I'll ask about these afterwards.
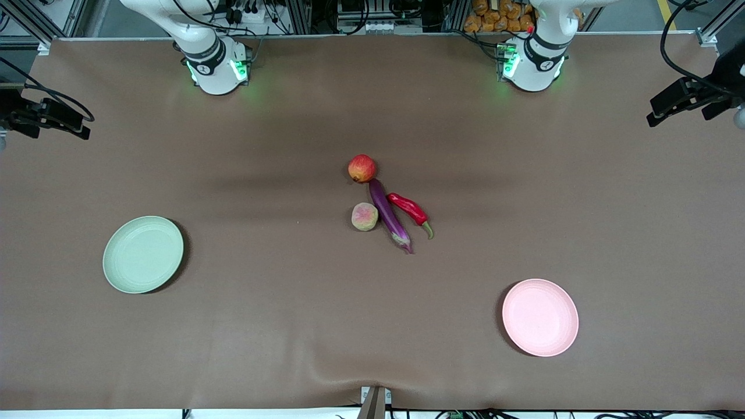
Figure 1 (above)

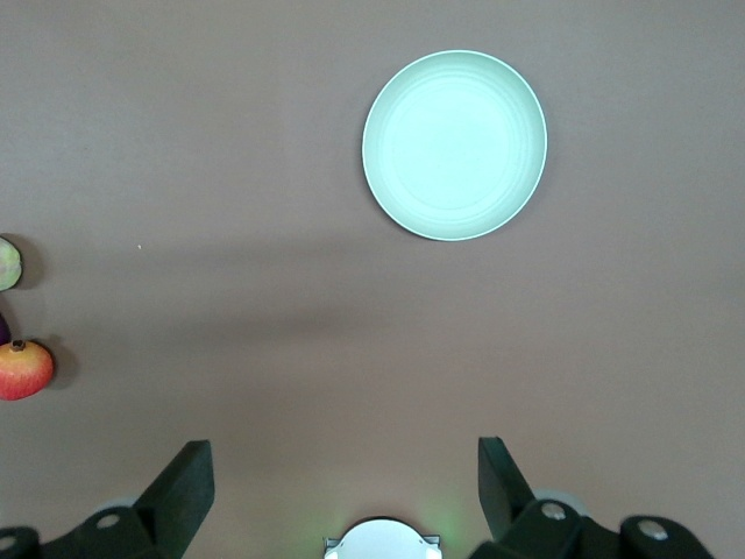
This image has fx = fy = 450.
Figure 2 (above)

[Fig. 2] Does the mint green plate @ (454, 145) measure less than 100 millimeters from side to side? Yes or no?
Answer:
no
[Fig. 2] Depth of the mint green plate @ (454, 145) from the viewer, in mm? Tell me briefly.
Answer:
Depth: 565 millimeters.
